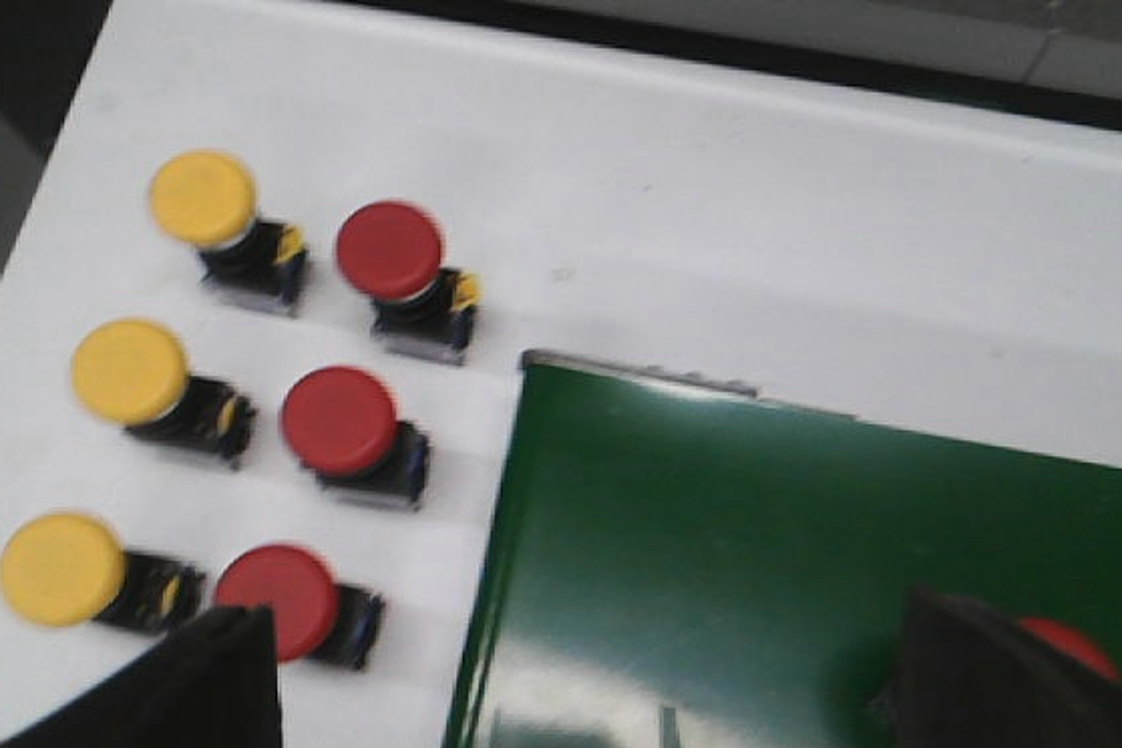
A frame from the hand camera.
A grasp on the yellow button at pixel [63, 568] requires a jaw opening of about 4 centimetres.
In camera coordinates, the yellow button at pixel [63, 568] has a depth of 31 centimetres.
